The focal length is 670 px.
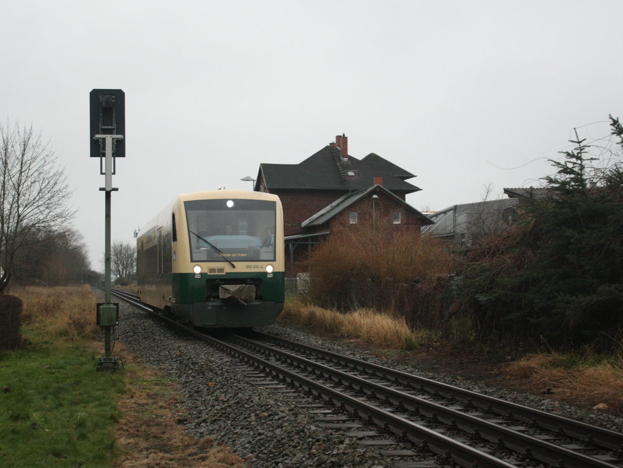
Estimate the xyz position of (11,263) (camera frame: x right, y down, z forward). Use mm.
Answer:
(-12018, 1172, 26658)

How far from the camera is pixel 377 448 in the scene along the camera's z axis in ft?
19.4

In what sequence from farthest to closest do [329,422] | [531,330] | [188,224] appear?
[188,224]
[531,330]
[329,422]

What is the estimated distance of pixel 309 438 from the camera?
20.6 feet

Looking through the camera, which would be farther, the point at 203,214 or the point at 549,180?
the point at 203,214

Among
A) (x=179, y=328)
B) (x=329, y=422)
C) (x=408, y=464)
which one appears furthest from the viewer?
(x=179, y=328)

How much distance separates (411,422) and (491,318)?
6.02 m

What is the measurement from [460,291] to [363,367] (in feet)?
8.69

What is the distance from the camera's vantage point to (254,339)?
51.4 feet

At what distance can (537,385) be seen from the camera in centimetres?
907

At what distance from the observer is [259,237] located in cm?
1511

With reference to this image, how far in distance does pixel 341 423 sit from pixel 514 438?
5.96ft

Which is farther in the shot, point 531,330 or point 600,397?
point 531,330

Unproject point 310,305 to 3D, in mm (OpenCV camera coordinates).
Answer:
(-21, 2265, 21199)

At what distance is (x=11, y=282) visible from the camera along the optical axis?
46900 millimetres

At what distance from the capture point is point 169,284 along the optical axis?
16125 mm

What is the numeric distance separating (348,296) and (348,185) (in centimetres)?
3989

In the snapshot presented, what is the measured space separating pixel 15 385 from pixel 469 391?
6.00m

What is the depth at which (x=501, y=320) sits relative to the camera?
11.4m

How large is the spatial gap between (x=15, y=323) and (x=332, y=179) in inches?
1925

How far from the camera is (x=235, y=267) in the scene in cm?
1470

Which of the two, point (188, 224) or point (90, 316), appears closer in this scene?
point (188, 224)

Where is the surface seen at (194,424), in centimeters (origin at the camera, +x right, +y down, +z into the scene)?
(-132, 216, 755)
